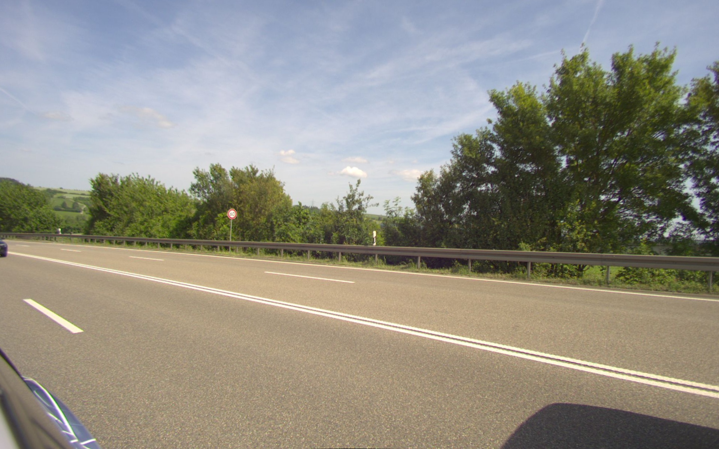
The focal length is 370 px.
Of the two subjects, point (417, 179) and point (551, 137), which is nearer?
point (551, 137)

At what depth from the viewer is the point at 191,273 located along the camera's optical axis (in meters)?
13.3

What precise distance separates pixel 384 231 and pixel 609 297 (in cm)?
1239

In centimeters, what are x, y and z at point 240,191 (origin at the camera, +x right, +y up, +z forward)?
(-829, 227, 2730)

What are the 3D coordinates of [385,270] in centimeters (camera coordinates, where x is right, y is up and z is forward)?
(120, -172, 1408)

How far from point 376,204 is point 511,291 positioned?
40.2ft

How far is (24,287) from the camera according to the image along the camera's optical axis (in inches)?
390

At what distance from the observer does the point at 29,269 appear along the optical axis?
588 inches

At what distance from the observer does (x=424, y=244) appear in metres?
16.0

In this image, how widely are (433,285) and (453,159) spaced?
25.7ft

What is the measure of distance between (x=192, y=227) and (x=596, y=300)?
29.6m

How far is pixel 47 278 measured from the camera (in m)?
11.8

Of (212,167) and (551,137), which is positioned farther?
(212,167)

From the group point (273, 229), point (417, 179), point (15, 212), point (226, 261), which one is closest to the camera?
point (417, 179)

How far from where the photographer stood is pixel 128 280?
11353 mm

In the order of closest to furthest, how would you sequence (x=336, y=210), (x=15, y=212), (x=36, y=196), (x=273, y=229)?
(x=336, y=210) → (x=273, y=229) → (x=15, y=212) → (x=36, y=196)

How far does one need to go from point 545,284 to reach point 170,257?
19016 millimetres

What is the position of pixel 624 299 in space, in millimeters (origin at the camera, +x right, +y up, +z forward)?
(5697, -1563, 7879)

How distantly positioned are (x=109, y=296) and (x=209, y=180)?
21.1 meters

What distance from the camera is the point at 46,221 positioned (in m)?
55.2

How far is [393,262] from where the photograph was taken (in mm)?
16776

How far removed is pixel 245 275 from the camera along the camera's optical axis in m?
12.3

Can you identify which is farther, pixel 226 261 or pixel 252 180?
pixel 252 180
